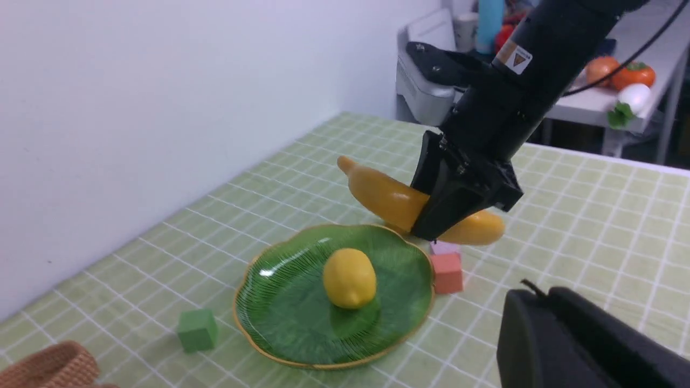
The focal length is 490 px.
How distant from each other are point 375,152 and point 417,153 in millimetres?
77

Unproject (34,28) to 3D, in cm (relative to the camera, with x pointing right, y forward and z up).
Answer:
(-37.0, 57.4, 20.2)

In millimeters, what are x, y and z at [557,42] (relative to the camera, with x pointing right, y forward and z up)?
(146, 344, 111)

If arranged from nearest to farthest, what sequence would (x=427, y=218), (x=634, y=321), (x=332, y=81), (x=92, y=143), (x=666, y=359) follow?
(x=666, y=359)
(x=427, y=218)
(x=634, y=321)
(x=92, y=143)
(x=332, y=81)

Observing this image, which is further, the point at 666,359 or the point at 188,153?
the point at 188,153

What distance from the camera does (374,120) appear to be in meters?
1.02

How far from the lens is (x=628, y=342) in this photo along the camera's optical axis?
0.09 m

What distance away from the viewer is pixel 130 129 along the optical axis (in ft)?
2.29

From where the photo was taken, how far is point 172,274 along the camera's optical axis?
67.2cm

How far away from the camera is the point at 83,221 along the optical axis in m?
0.69

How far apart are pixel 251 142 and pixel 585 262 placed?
56.4cm

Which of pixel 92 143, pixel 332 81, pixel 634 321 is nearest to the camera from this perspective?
pixel 634 321

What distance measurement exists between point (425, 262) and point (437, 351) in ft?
0.38

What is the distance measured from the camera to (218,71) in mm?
773

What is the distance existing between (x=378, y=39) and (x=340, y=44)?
4.89 inches

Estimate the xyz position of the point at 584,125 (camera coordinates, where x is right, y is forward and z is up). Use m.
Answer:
(0.477, 0.990, 0.151)

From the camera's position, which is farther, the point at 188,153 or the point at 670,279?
the point at 188,153

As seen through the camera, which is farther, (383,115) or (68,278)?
(383,115)

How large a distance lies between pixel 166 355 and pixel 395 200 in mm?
340

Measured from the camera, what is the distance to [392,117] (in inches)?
46.16

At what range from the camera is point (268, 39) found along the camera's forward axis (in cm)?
82.6

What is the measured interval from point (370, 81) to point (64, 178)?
0.64 meters

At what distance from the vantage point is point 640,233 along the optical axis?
0.65 meters
